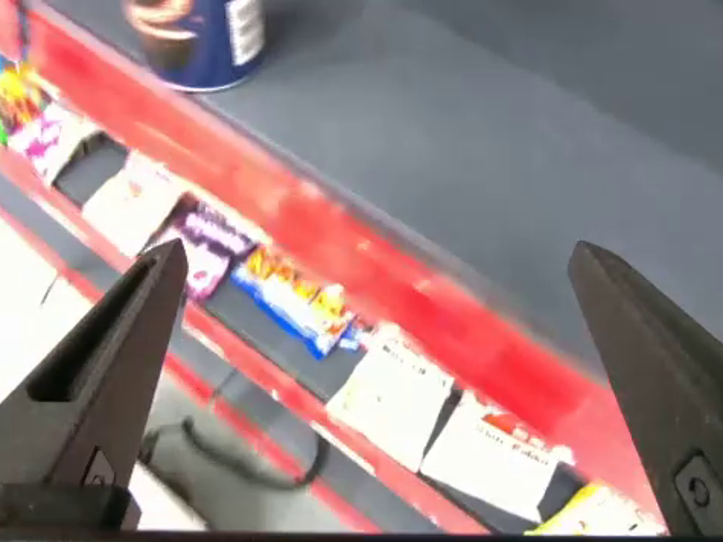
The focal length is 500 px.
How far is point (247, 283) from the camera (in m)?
0.653
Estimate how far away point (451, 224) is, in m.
0.234
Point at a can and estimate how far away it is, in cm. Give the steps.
Pixel: (203, 35)
Endpoints: (142, 45), (262, 45)
Size in the image = 262 - 142 = 120 px
Actual size ≈ 5.9 cm
Distance from the camera = focal length * actual size / size in the image = 500 * 5.9 / 120 = 24.6 cm
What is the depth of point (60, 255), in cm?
114.2
